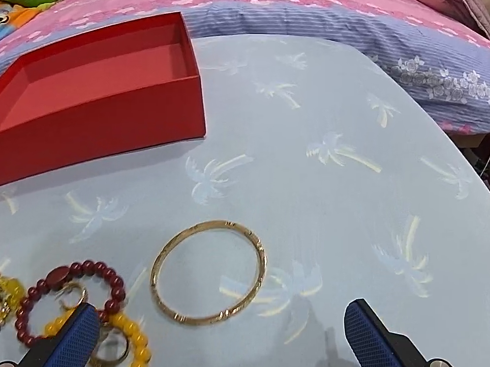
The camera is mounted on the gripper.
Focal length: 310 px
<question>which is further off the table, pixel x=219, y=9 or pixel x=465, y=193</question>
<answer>Pixel x=219, y=9</answer>
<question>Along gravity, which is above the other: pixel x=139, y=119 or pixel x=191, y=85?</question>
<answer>Pixel x=191, y=85</answer>
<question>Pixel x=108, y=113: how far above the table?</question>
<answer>37 millimeters</answer>
